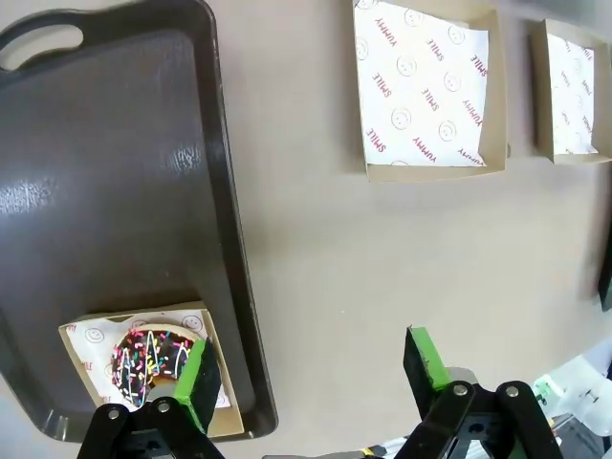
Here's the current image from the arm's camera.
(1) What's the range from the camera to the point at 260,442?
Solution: Approximately 342 mm
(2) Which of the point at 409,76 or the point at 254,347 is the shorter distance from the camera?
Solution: The point at 409,76
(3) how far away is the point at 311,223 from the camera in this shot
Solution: Approximately 272 mm
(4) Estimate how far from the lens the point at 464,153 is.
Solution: Approximately 276 mm
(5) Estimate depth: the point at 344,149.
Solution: Approximately 259 mm
